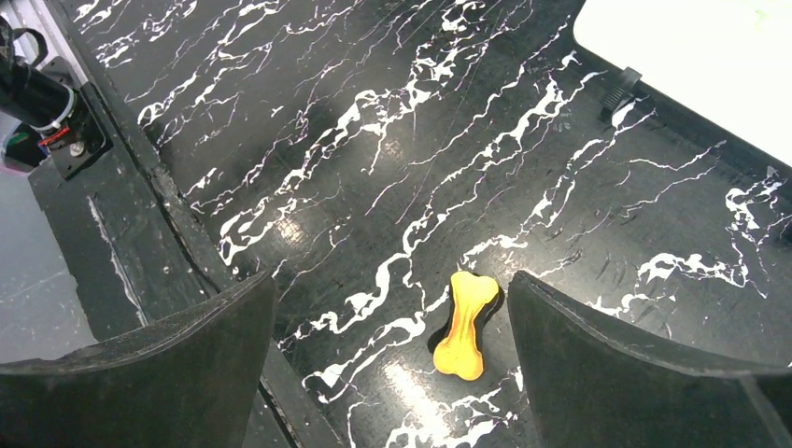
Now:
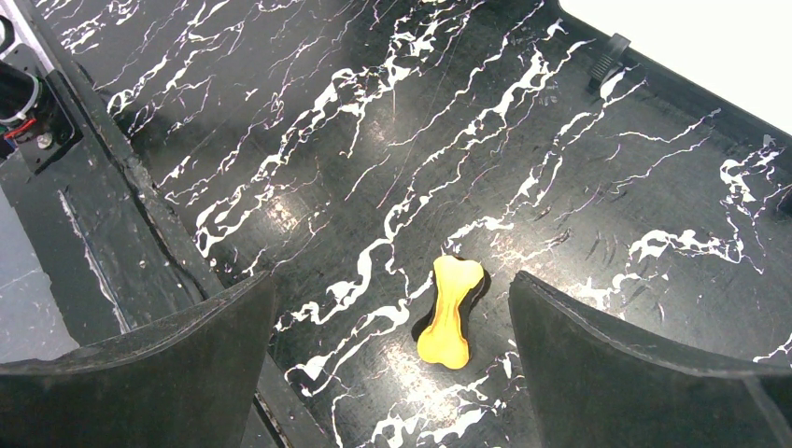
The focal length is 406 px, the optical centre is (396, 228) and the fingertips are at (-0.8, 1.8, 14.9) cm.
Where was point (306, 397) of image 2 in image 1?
[323, 403]
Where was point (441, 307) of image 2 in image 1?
[457, 320]
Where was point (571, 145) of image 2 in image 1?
[583, 169]
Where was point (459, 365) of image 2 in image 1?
[473, 377]
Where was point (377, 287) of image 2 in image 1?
[395, 300]
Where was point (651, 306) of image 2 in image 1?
[659, 326]
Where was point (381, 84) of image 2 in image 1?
[402, 106]
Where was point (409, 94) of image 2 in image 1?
[429, 116]
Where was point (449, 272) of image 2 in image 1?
[465, 286]
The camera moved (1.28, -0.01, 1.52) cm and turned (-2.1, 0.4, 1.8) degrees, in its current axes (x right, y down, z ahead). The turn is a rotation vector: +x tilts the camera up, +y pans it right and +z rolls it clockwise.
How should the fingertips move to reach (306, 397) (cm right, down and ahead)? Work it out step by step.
In image 1: (323, 403)
Lens distortion: small
With the camera's turn undone = (323, 403) rotated by (2.1, -0.4, -1.8) degrees = (326, 388)
Disparity in x = 326 - 306 = 20 px
Pixels from centre = 326 - 396 = -70 px
Depth = (focal length · move right - pixels from centre · move ahead) / disparity = (406 · 1.28 - (-70) · 1.52) / 20 = (519.68 - (-106.4)) / 20 = 626.08 / 20 = 31.3 cm
Right of the camera = (x - centre x) · depth / focal length = (306 - 396) · 31.3 / 406 = -6.9 cm
Down from the camera = (y - centre y) · depth / focal length = (397 - 228) · 31.3 / 406 = 13.0 cm
From the fingertips = (right, down, depth) - fingertips = (-6.9, 13.0, 31.3) - (-0.8, 1.8, 14.9) = (-6.1, 11.2, 16.4) cm
Would closing now pinch that exact spot? no
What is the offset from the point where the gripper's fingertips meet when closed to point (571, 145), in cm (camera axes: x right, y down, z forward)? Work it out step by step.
In image 1: (583, 169)
Lens distortion: small
With the camera's turn undone = (583, 169) rotated by (2.1, -0.4, -1.8) degrees = (579, 148)
Disparity in x = 579 - 571 = 8 px, too small to triangulate
Estimated depth ≈ 30.4 cm
Right of the camera = (x - centre x) · depth / focal length = (571 - 396) · 30.4 / 406 = 13.1 cm
Down from the camera = (y - centre y) · depth / focal length = (145 - 228) · 30.4 / 406 = -6.2 cm
From the fingertips = (right, down, depth) - fingertips = (13.1, -6.2, 30.4) - (-0.8, 1.8, 14.9) = (13.9, -8.0, 15.5) cm
Would closing now pinch that exact spot? no
